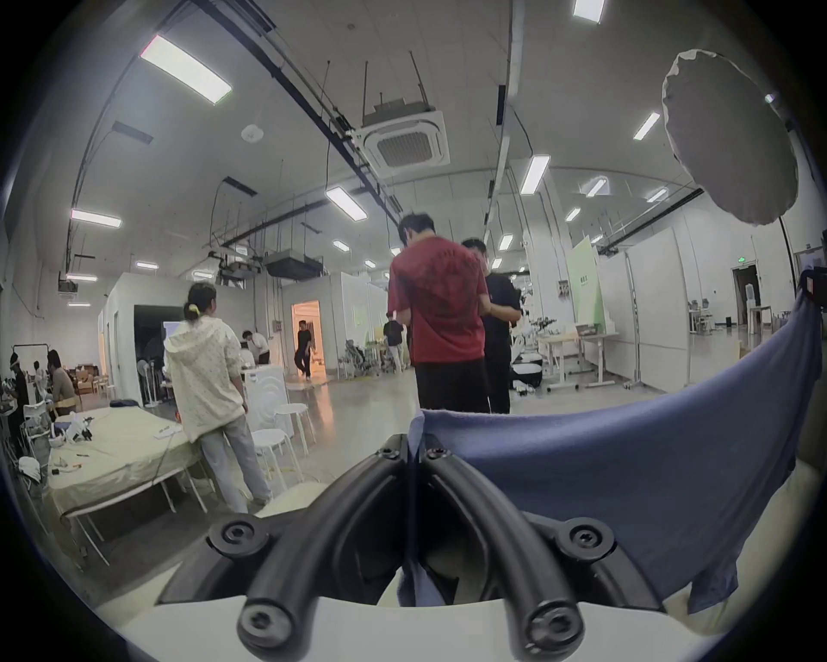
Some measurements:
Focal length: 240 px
Side to side, the width of the shirt at (437, 279) is about 41 cm.
